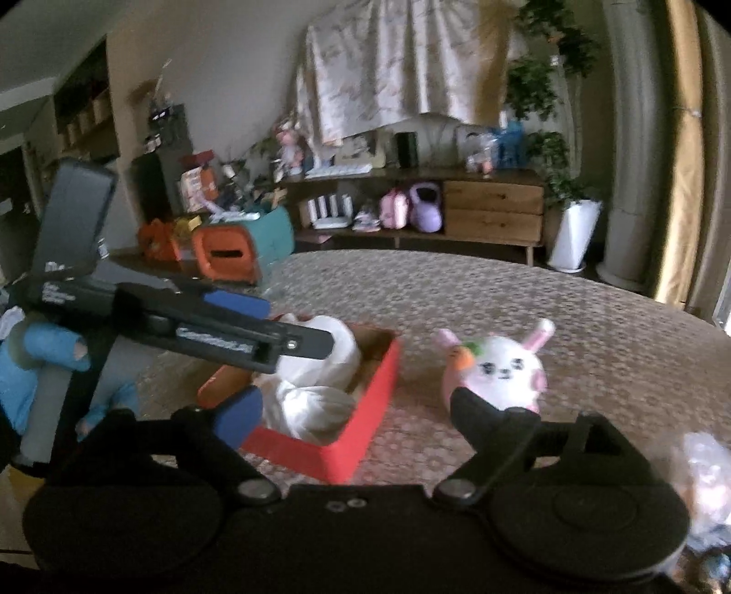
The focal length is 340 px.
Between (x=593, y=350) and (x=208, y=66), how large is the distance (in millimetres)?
2791

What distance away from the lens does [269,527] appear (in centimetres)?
4.6

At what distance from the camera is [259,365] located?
153 millimetres

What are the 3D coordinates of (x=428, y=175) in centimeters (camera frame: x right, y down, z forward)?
(35.1, -68.9, 159.9)

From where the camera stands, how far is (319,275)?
2.288ft

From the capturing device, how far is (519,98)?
4.134ft

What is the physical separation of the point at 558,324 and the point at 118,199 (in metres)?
3.48

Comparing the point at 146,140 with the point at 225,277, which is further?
the point at 146,140

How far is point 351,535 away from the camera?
0.04 metres

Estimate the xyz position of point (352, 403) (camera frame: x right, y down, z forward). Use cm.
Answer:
(-0.7, 10.1, 36.5)

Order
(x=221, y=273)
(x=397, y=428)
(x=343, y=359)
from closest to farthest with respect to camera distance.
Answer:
(x=397, y=428)
(x=343, y=359)
(x=221, y=273)

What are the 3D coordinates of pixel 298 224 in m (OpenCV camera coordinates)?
(-0.370, -0.537, 2.022)

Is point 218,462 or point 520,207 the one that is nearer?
point 218,462

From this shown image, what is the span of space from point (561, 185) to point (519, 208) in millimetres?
250

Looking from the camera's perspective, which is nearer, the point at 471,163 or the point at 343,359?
the point at 343,359

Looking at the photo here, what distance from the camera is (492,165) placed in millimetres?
1539

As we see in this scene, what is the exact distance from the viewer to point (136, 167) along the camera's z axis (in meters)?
2.25

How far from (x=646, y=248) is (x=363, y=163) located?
1.62 metres

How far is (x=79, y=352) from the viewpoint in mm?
123

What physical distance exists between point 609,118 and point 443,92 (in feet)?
2.87

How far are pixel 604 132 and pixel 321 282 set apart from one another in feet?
5.30

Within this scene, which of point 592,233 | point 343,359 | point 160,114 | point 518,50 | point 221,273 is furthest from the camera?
point 160,114

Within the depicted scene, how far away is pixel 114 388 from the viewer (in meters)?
0.16
